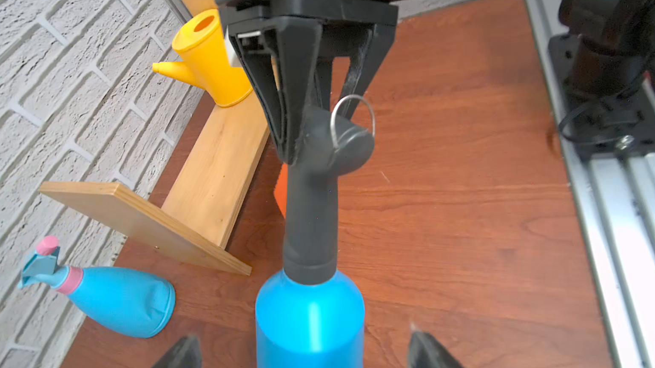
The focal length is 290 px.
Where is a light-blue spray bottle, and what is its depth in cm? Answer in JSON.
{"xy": [124, 297], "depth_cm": 37.6}
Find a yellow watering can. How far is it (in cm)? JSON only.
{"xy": [204, 69], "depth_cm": 46.9}
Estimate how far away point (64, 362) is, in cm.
48.3
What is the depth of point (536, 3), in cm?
46.8
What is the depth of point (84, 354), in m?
0.473
